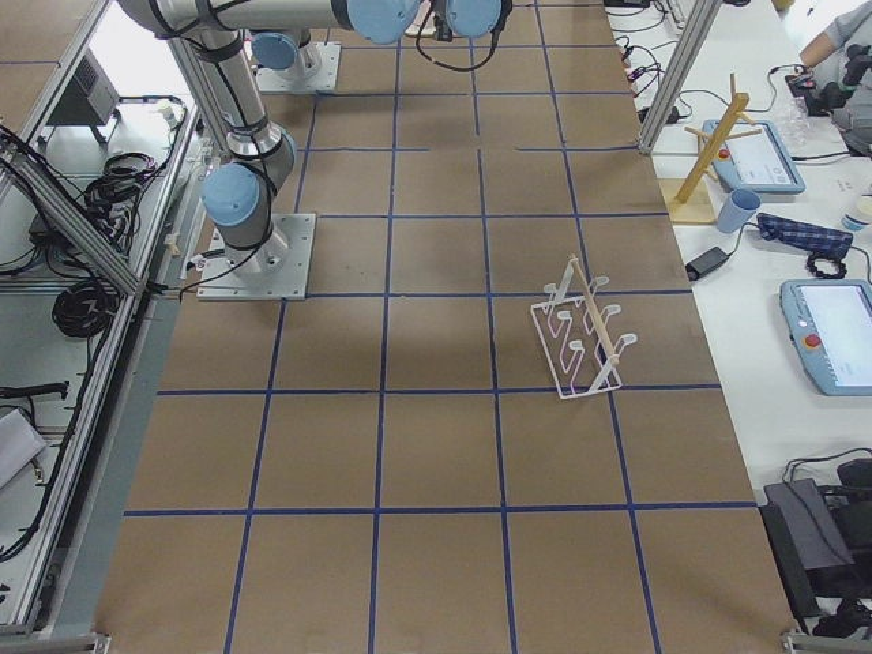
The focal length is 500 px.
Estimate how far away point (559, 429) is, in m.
1.020
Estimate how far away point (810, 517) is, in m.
0.924
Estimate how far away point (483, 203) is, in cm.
131.9
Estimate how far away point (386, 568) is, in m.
0.898
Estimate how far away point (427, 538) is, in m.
0.921
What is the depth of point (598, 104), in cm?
151.3
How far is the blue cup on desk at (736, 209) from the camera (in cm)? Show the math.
Endpoints: (718, 227), (754, 191)
Real size ≈ 12.8 cm
Apparent size = √((754 − 718)² + (227 − 191)²) = 51 px
Distance = focal length × real size ÷ apparent size = 500 × 12.8 ÷ 51 = 125.5 cm
